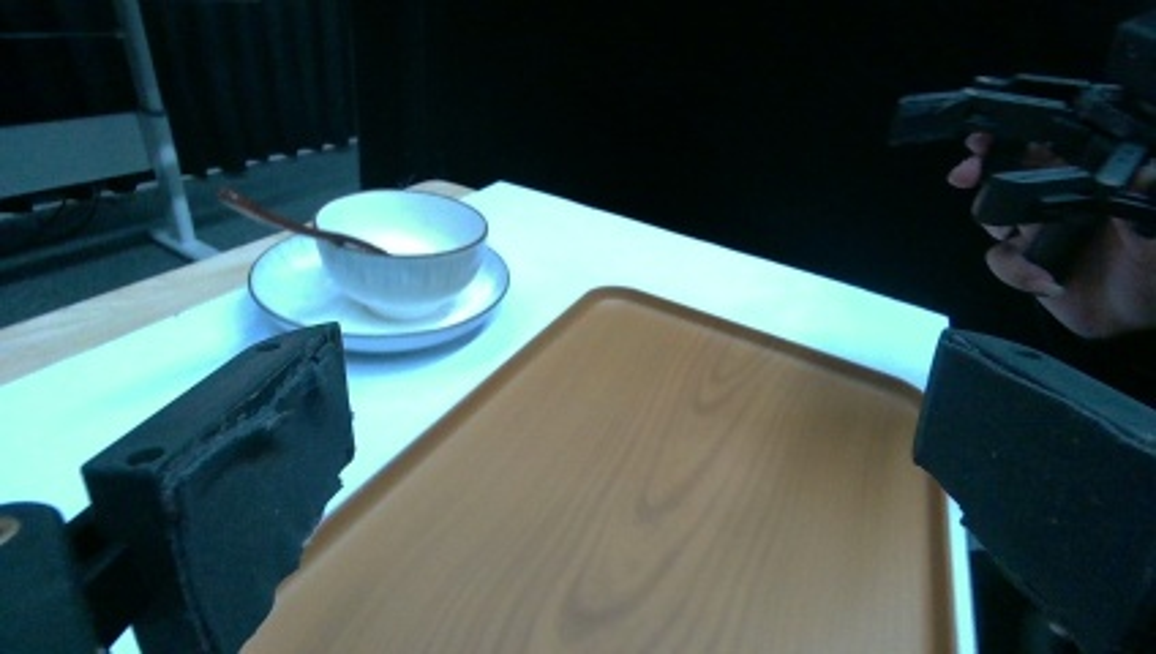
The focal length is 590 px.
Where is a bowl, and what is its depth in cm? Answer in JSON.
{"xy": [426, 227], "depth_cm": 45.3}
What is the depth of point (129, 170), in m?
1.594
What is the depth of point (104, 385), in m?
0.337
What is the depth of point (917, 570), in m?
0.291
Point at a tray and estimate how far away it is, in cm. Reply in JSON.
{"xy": [663, 497], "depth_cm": 31.5}
